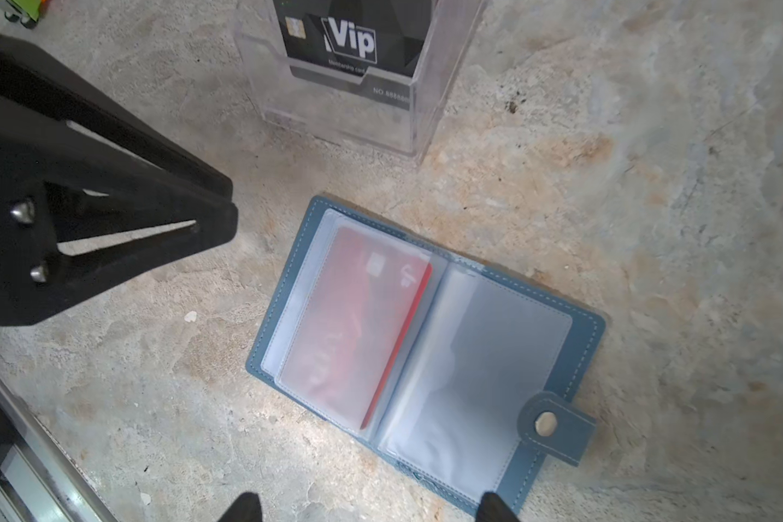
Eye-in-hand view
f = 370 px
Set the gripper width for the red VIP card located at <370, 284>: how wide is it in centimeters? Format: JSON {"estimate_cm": 5.4}
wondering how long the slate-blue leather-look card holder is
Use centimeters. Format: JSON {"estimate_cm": 16.8}
